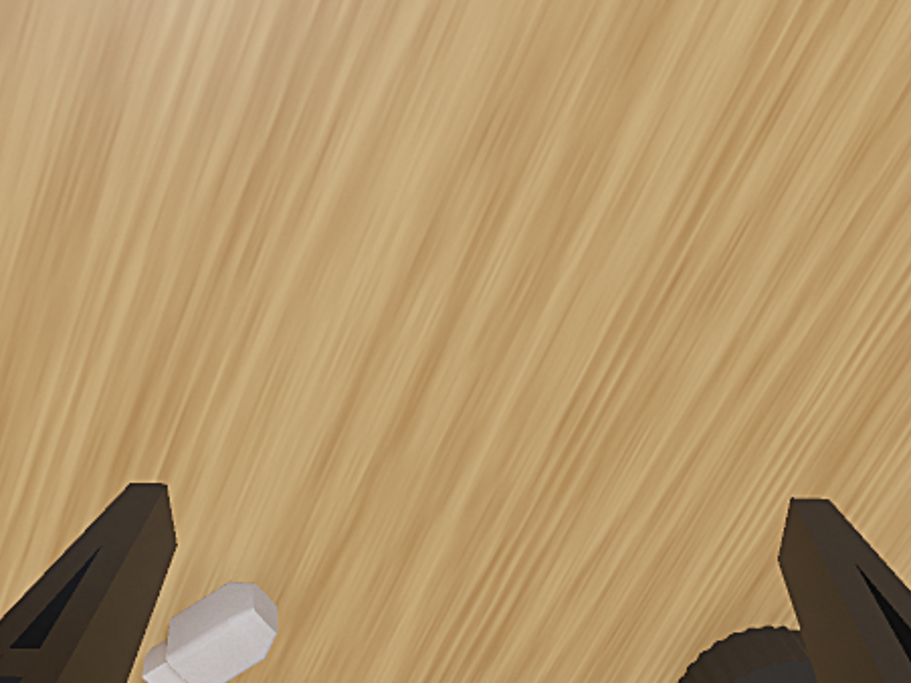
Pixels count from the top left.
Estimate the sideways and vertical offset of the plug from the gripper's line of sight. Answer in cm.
6.8 centimetres to the left / 12.4 centimetres down
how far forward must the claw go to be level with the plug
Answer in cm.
roughly 10.1 centimetres
